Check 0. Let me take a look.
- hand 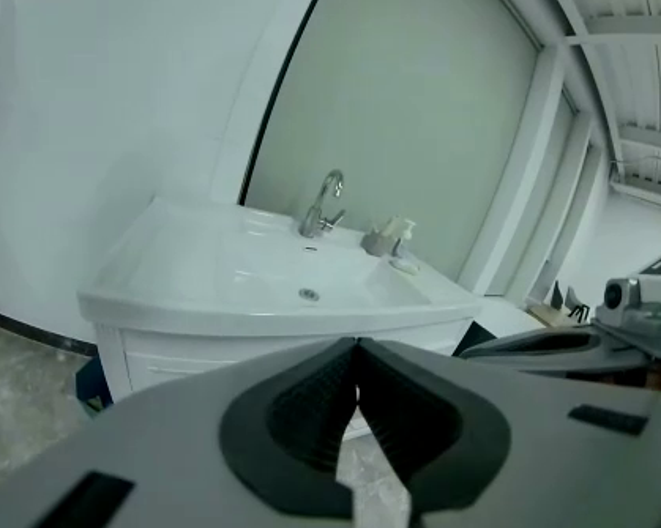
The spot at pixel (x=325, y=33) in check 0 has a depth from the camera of 671 millimetres.
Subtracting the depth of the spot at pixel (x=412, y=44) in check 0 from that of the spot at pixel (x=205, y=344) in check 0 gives -370 millimetres.
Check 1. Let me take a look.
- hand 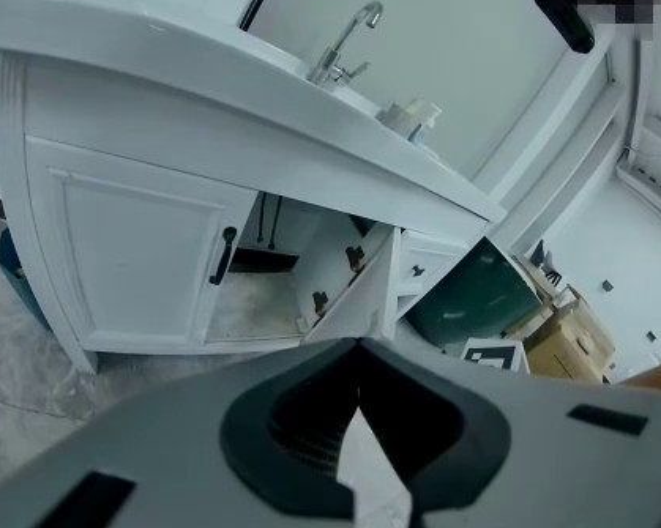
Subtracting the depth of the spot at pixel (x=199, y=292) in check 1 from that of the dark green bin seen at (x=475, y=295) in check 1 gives 504 millimetres.
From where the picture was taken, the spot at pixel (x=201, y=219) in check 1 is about 295 millimetres away.
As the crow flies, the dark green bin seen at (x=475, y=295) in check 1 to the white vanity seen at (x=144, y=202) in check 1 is 1083 millimetres.
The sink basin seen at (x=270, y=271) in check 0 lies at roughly 755 millimetres from the camera.
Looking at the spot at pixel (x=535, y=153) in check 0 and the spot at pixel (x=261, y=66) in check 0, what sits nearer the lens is the spot at pixel (x=261, y=66) in check 0.
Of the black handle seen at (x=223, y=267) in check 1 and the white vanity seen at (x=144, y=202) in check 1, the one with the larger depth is the black handle.
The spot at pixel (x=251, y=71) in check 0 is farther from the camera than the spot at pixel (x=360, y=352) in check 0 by 460 millimetres.
